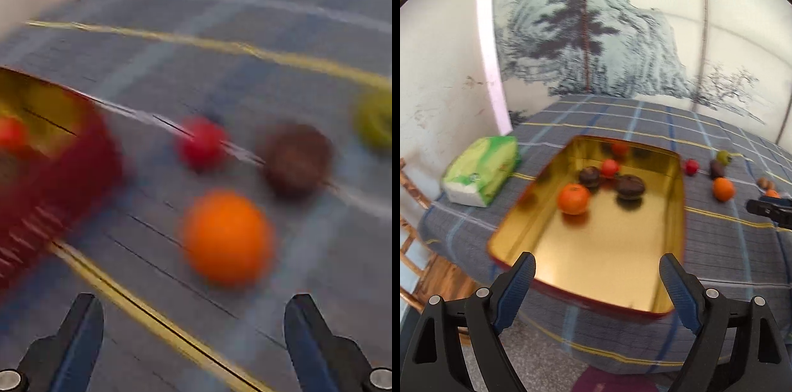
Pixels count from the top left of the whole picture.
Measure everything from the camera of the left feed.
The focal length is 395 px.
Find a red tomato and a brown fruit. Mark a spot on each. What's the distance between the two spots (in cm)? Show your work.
Red tomato: pixel (202, 144), depth ~ 21.6 cm
Brown fruit: pixel (297, 158), depth ~ 18.9 cm
Gap in the image plane ~ 4.7 cm
Depth gap = 21.6 - 18.9 = 2.7 cm
Distance = sqrt(gap in the image plane**2 + depth gap**2) = sqrt(4.7**2 + 2.7**2) = 5.4 cm
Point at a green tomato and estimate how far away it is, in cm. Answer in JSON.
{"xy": [383, 121], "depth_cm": 19.3}
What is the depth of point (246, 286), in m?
0.18
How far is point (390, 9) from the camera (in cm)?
33.9
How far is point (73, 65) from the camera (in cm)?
36.7
